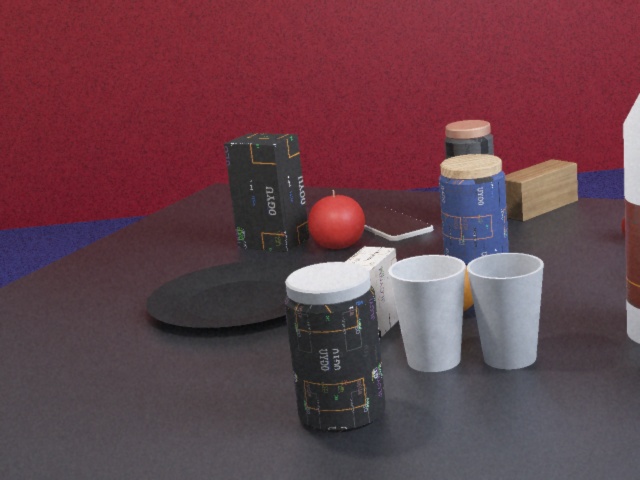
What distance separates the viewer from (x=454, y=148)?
153.8 centimetres

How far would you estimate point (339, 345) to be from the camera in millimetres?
980

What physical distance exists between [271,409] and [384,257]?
0.24 meters

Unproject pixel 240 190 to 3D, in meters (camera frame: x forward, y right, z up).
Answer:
(1.562, -0.117, 0.073)

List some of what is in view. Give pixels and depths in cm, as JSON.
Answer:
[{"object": "block", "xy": [540, 189], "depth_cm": 158.3}]

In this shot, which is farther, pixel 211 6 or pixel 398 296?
pixel 211 6

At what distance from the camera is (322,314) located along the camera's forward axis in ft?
3.19

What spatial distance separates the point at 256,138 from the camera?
155.8 cm

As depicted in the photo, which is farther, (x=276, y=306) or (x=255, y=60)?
(x=255, y=60)

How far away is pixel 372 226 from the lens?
5.258 ft

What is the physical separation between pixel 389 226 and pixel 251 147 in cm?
24.2

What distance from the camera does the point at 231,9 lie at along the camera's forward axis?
4465 millimetres

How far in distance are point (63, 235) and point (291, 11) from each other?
4.503 feet

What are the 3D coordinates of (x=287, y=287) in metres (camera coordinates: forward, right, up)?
(0.995, -0.031, -0.045)

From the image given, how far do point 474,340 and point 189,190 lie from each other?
3619 mm

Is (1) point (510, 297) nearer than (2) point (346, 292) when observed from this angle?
No

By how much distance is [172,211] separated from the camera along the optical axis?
183.5 centimetres

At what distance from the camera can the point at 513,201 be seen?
157.6cm
